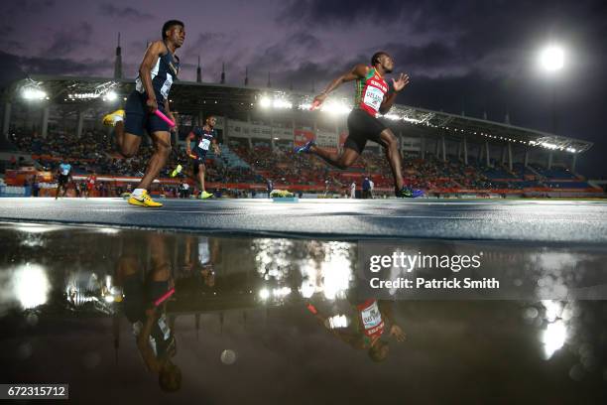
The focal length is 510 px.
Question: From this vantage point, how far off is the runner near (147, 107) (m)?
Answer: 4.74 metres.

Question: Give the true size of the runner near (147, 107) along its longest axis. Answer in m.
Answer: 1.74 metres.

